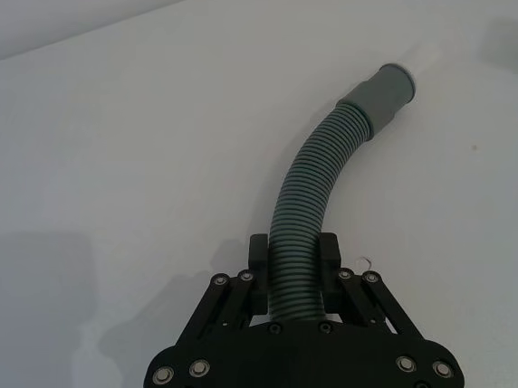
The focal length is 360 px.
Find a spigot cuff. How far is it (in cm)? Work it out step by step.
Position in the image: (385, 88)
Endpoints: (367, 80), (395, 113)
Apparent size = √((395 - 367)² + (113 - 80)²) = 43 px
True size ≈ 2.3 cm
Distance = focal length × true size / apparent size = 360 × 2.3 / 43 = 19.3 cm
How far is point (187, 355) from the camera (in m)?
0.10
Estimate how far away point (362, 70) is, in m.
0.21
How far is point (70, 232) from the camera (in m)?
0.16
